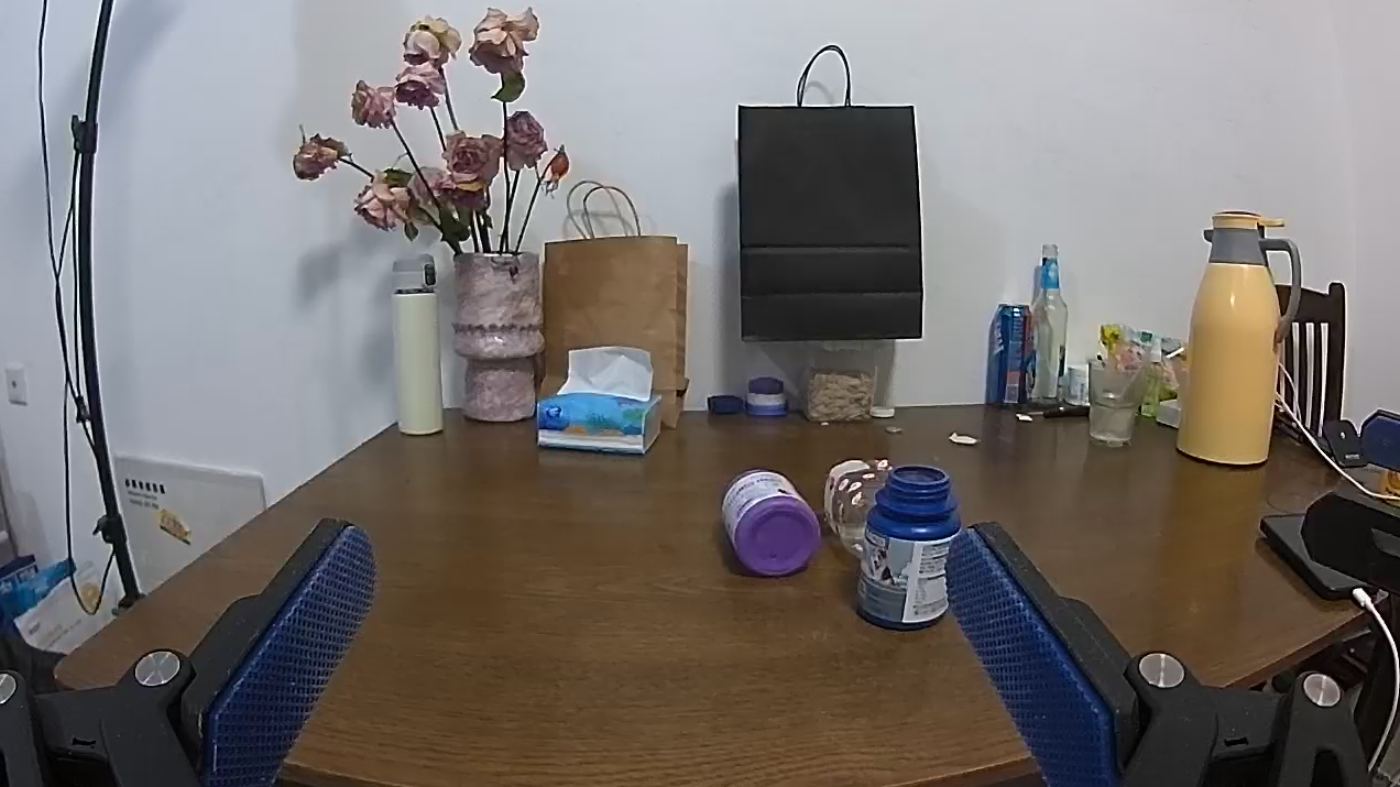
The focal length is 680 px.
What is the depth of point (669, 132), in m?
1.001
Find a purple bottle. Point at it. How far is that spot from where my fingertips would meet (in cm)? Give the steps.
Where the fingertips would meet: at (653, 503), depth: about 13.1 cm
Purple bottle: at (775, 533), depth: about 46.8 cm
Forward = object depth - fingertip depth = 46.8 - 13.1 = 33.7 cm
Right of the fingertips: about 8.7 cm
Down from the fingertips: about 11.4 cm
Straight-line distance = sqrt(forward^2 + right^2 + down^2) = sqrt(33.7^2 + 8.7^2 + 11.4^2) = 36.6 cm
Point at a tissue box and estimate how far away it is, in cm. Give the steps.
Pixel: (567, 418)
Opposite edges: (536, 421), (659, 424)
Apparent span = sqrt((659 - 536)^2 + (424 - 421)^2) = 123 px
Actual span: about 14.9 cm
Depth = focal length * actual span / apparent span = 680 * 14.9 / 123 = 82.4 cm
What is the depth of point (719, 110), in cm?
99.6
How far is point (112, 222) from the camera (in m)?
1.025
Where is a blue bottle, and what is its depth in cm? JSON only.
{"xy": [910, 528], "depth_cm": 38.1}
